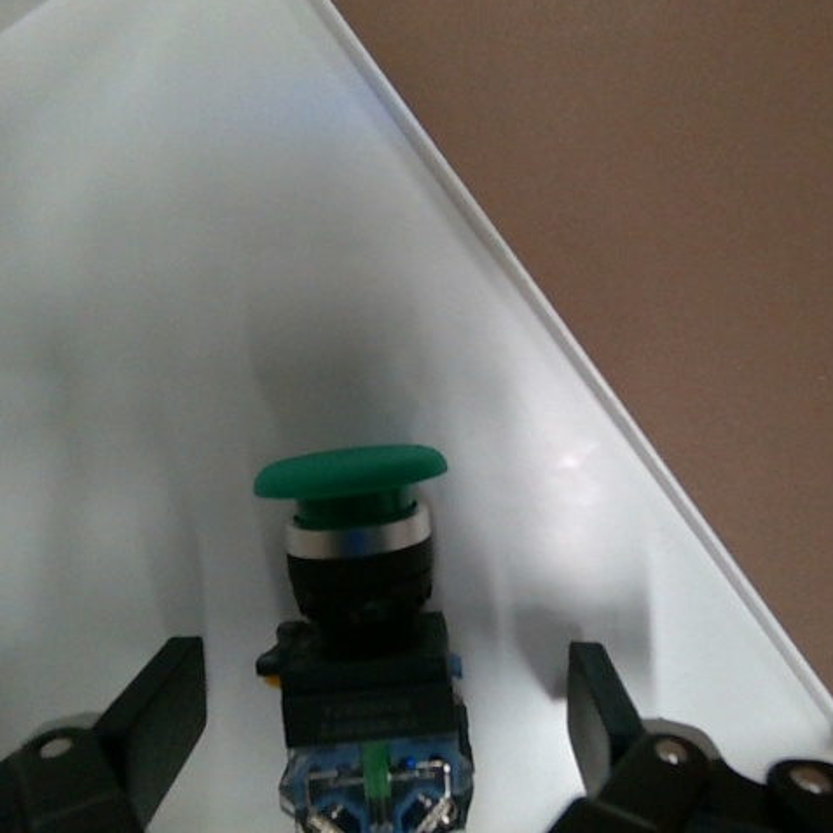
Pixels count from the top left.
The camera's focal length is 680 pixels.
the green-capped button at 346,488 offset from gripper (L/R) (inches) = 0.3 to the left
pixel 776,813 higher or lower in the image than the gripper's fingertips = lower
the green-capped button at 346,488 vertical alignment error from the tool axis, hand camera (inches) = 2.0 up
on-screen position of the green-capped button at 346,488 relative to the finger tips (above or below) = above
